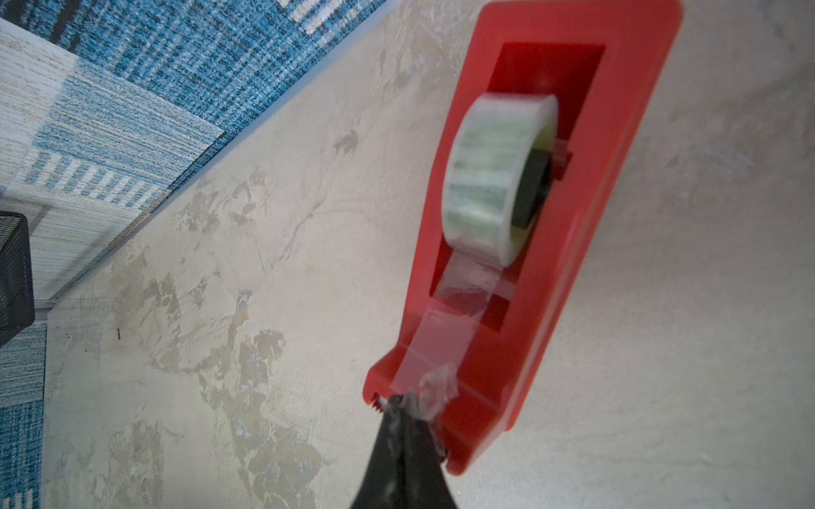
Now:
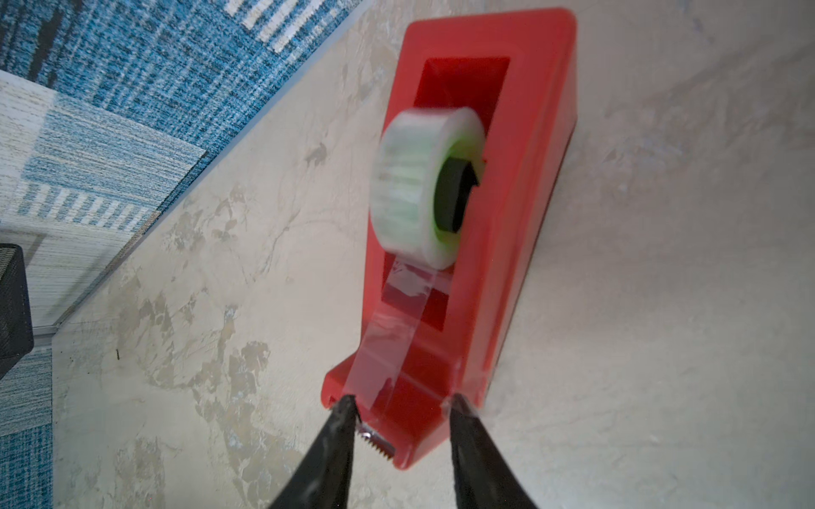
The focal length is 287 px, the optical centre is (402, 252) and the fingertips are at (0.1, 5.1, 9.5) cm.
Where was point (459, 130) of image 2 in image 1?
[546, 119]
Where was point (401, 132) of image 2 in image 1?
[484, 117]
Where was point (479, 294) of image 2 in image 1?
[548, 296]
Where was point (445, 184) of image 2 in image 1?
[528, 176]
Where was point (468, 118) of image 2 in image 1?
[553, 107]
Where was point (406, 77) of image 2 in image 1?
[479, 61]
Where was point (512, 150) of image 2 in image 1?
[603, 143]
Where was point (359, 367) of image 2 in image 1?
[407, 364]
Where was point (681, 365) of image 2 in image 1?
[740, 384]
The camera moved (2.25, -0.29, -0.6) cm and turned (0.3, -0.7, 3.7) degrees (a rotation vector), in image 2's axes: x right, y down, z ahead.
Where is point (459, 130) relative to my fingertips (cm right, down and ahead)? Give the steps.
Same point in image 1: (546, 119)
Lens distortion: small
Corrected for the turn = (546, 119) rotated by (-0.3, 0.7, -3.7) degrees = (541, 111)
Parallax in x = 541 - 459 = 82 px
Pixels from centre = 541 - 402 = 139 px
Depth = (focal length * move right - pixels from centre * move ahead) / parallax = (287 * 2.25 - 139 * (-0.6)) / 82 = (645.75 - (-83.4)) / 82 = 729.15 / 82 = 8.9 cm
Right of the camera ~ 1.8 cm
Down from the camera ~ -3.5 cm
From the fingertips = (right, down, depth) - fingertips = (1.8, -3.5, 8.9) - (0.1, 5.1, 9.5) = (1.7, -8.6, -0.6) cm
Is that point where the fingertips would close? no
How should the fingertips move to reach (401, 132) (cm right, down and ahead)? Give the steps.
Same point in image 1: (484, 117)
Lens distortion: small
Corrected for the turn = (484, 117) rotated by (-0.3, 0.7, -3.7) degrees = (479, 113)
Parallax in x = 479 - 401 = 78 px
Pixels from centre = 479 - 402 = 77 px
Depth = (focal length * move right - pixels from centre * move ahead) / parallax = (287 * 2.25 - 77 * (-0.6)) / 78 = (645.75 - (-46.2)) / 78 = 691.95 / 78 = 8.9 cm
Right of the camera ~ 0.0 cm
Down from the camera ~ -3.5 cm
From the fingertips = (right, down, depth) - fingertips = (0.0, -3.5, 8.9) - (0.1, 5.1, 9.5) = (-0.1, -8.6, -0.6) cm
Is that point where the fingertips would close? no
